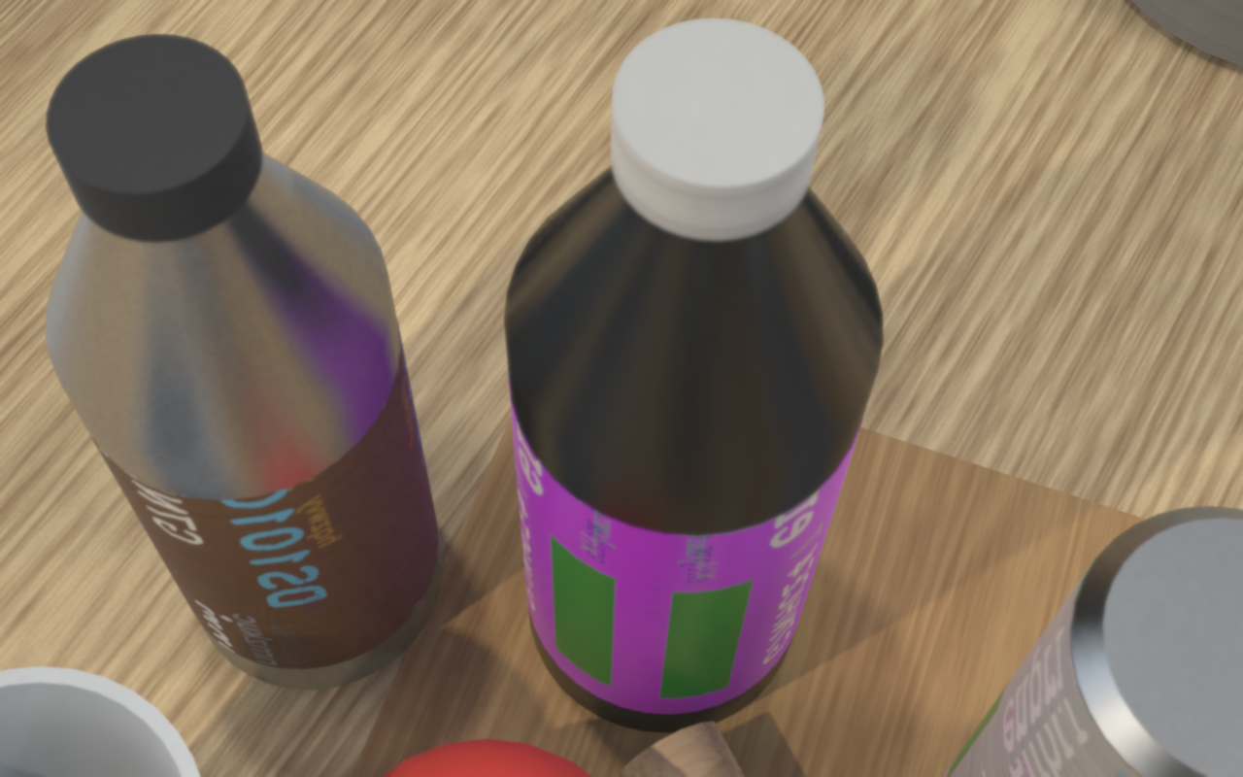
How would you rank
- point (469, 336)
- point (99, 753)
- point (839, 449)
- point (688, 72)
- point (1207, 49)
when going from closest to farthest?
1. point (688, 72)
2. point (839, 449)
3. point (99, 753)
4. point (469, 336)
5. point (1207, 49)

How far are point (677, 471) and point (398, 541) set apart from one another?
10.2 centimetres

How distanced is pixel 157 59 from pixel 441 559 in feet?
0.585

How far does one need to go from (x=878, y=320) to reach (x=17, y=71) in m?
0.305

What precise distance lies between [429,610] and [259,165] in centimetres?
16.7

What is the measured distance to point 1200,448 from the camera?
1.402 ft

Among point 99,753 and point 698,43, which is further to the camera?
point 99,753

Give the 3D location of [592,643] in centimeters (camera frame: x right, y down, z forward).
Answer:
(-0.6, 5.4, 34.8)

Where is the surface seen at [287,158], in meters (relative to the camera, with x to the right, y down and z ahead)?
(-0.094, -0.065, 0.466)

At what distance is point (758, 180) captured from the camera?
22.6 cm

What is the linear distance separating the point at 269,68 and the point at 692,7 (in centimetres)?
12.7

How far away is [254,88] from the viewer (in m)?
0.477

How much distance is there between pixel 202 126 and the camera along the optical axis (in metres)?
0.246

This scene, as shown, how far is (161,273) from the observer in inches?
10.24

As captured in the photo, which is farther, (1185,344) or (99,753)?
(1185,344)

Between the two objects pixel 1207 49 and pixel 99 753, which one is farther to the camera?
pixel 1207 49

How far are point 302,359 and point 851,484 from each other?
7.22 inches

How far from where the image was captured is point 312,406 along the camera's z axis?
283 millimetres

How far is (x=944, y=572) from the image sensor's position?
40.9 centimetres

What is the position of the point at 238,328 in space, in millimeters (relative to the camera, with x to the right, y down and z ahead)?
(-62, -10, 269)

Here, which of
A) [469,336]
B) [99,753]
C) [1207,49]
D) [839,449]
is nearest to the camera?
[839,449]

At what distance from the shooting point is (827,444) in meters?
0.273

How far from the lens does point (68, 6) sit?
1.610 ft
